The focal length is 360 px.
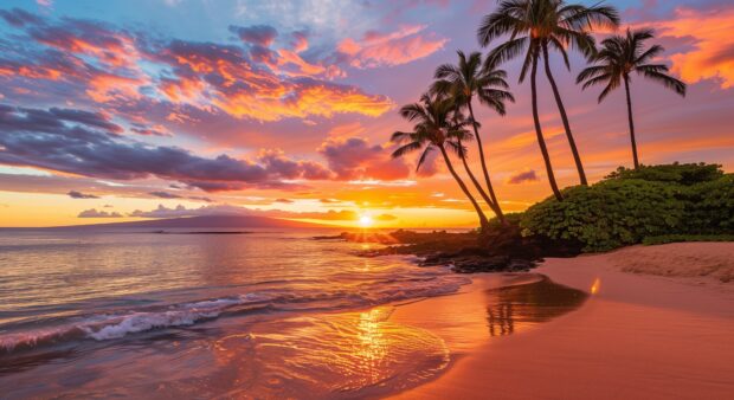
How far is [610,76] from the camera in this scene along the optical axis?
28.4m

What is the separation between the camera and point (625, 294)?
801 cm

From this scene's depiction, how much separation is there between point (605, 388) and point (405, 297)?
22.4 feet

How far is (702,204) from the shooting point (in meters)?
16.8

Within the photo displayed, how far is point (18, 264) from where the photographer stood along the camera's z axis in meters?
23.5

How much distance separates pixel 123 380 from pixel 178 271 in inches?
640

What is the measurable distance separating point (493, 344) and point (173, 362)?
14.0 ft

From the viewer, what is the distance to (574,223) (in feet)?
59.9

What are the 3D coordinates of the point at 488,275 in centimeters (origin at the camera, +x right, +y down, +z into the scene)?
(476, 295, 1408)

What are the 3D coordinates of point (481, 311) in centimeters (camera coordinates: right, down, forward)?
(224, 219, 703)

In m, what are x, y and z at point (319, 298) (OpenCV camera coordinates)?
(-1.33, 2.74, 9.96)

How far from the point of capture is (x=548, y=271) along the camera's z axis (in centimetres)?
1355

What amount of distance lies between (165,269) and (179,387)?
18684mm

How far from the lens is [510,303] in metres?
7.73

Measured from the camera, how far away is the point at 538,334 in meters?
5.09

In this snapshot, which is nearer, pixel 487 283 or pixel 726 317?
pixel 726 317

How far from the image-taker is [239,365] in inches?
177

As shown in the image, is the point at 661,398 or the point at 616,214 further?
the point at 616,214

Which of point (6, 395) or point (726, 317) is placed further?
point (726, 317)

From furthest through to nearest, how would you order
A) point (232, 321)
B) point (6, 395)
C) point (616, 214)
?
point (616, 214)
point (232, 321)
point (6, 395)

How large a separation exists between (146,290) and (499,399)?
43.4 ft

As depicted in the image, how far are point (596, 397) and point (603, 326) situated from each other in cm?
283

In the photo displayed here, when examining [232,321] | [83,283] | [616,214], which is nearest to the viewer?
[232,321]
